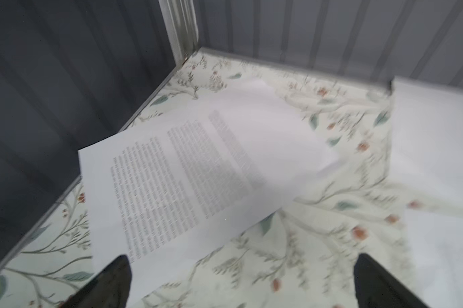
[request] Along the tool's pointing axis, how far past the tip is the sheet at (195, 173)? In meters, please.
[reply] approx. 0.172m
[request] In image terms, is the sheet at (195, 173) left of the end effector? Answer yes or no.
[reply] yes
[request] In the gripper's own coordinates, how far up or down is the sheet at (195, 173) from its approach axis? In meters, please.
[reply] down: 0.075m
